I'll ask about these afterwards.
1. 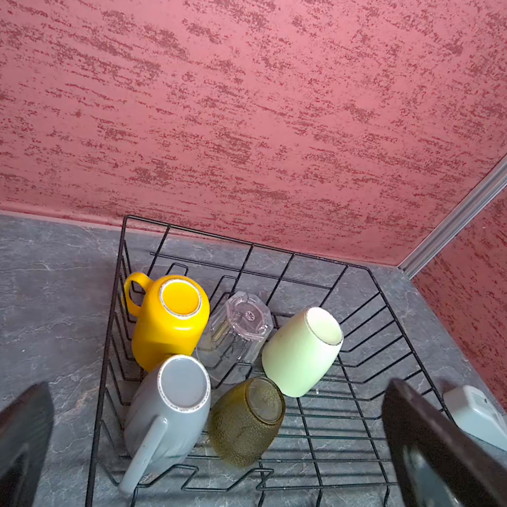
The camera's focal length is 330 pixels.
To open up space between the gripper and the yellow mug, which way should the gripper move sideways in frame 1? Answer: right
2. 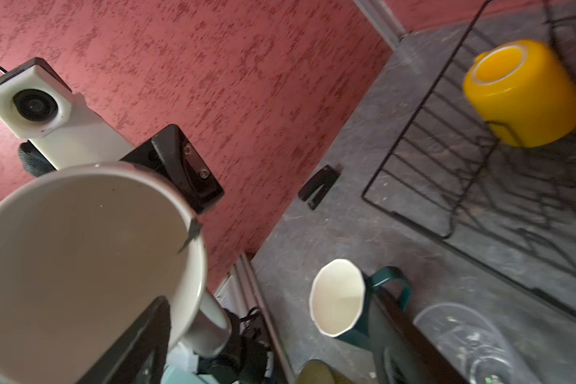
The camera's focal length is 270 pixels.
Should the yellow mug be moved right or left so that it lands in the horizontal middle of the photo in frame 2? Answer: left
